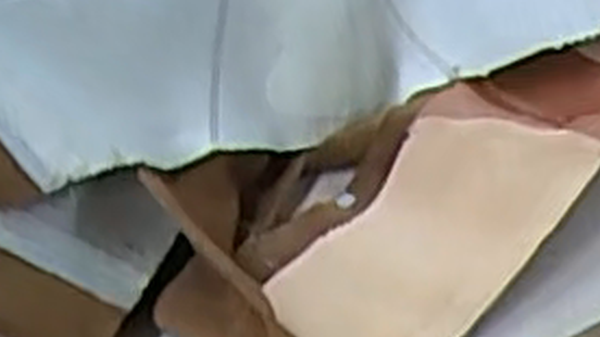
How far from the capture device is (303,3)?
45.9 centimetres

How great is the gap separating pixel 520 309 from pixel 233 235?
0.101 m

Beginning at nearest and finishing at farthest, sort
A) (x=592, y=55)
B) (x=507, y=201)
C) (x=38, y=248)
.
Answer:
1. (x=38, y=248)
2. (x=507, y=201)
3. (x=592, y=55)

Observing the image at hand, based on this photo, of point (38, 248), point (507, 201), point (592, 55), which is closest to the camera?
point (38, 248)

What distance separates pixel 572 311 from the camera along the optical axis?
0.423 m

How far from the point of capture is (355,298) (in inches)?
16.00

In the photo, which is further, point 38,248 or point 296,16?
point 296,16

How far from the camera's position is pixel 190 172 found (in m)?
0.421

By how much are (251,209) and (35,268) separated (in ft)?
0.285

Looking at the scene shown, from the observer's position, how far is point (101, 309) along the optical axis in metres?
0.386

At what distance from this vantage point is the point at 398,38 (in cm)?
48.9

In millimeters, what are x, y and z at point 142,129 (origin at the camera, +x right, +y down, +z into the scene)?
(-53, -13, 420)

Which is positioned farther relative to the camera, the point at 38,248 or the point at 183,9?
the point at 183,9

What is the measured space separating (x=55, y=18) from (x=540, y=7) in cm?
19.4

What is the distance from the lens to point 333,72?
1.524 ft

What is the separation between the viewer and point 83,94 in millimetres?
407

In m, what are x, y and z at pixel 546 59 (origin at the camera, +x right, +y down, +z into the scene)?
(0.097, -0.043, 0.477)

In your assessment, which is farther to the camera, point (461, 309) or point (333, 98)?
point (333, 98)

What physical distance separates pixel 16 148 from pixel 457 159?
0.159m

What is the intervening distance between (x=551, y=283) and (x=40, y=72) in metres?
0.185

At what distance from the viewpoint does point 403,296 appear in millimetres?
406

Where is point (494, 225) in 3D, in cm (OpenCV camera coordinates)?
(6.8, 2.0, 42.5)

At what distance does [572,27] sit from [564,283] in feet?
0.386
